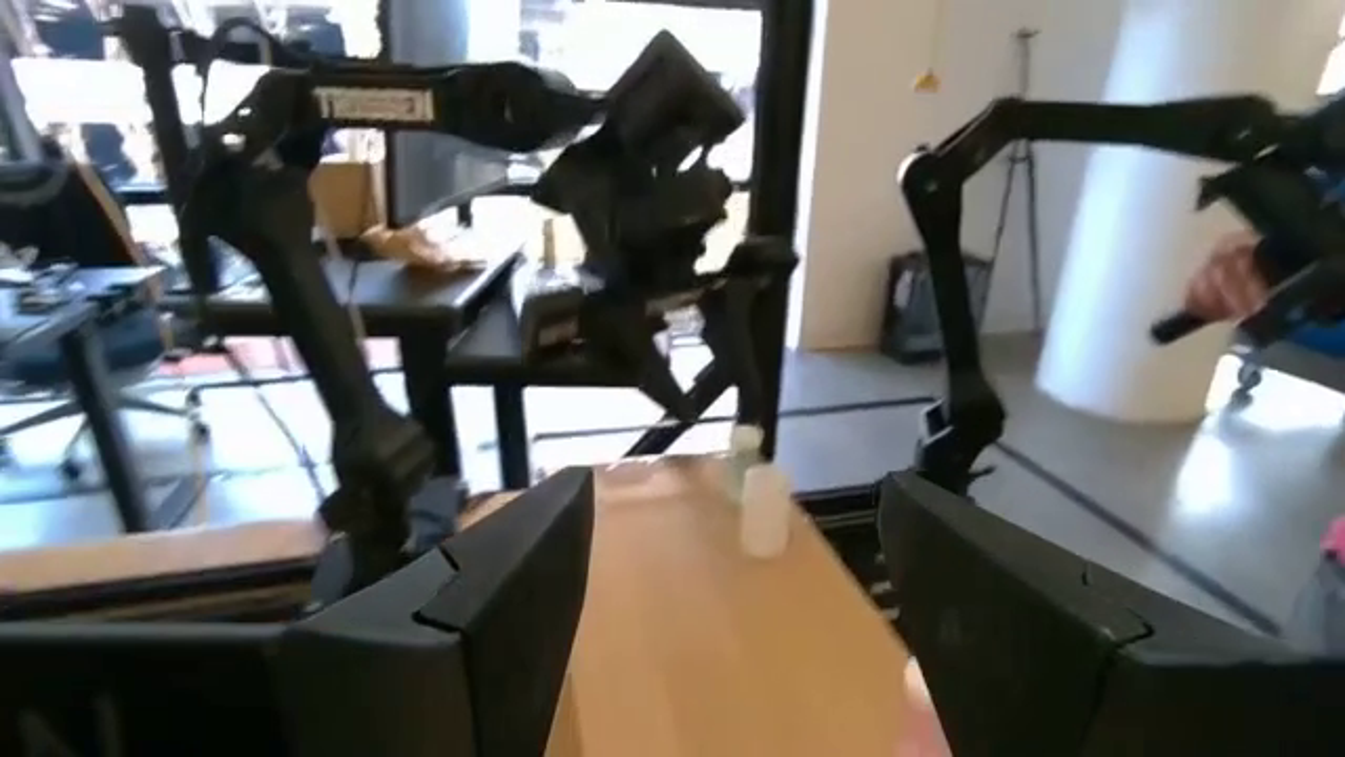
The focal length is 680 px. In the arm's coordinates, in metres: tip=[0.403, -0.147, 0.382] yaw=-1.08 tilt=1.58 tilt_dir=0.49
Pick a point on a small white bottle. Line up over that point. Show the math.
Small white bottle: at (761, 505)
Spot straight below the gripper: below the picture
Gap right in the picture ~ 0.053 m
Gap up in the picture ~ 0.321 m
Picture right, in the arm's axes = (cos(yaw), sin(yaw)) = (cos(-1.08), sin(-1.08)) = (0.471, -0.882)
Picture up, in the arm's axes = (-sin(yaw), cos(yaw)) = (0.882, 0.471)
Move = gap right * picture right + gap up * picture up = 0.053 * (0.471, -0.882) + 0.321 * (0.882, 0.471) = (0.308, 0.104) m
New position = tip + move = (0.403, -0.147) + (0.308, 0.104) = (0.711, -0.043) m
Length of the move = sqrt(0.308**2 + 0.104**2) = 0.325 m
Lined up before moving (within 0.02 m)? 0.325 >= 0.02, so no
